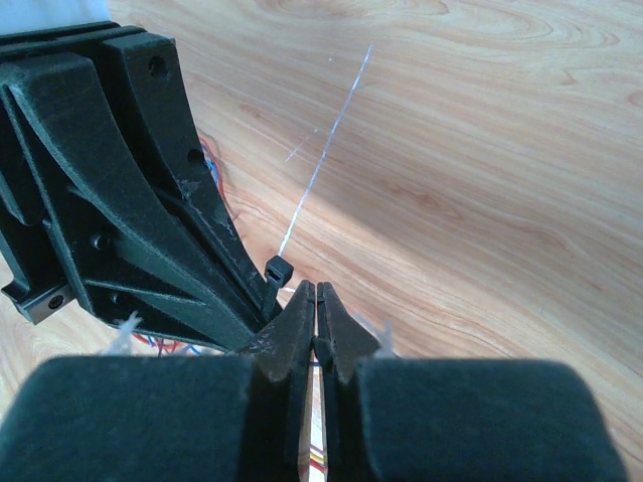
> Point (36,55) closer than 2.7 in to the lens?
No
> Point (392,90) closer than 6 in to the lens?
No
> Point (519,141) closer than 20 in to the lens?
Yes
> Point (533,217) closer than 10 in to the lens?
Yes
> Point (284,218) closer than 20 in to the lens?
Yes
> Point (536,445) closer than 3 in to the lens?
Yes
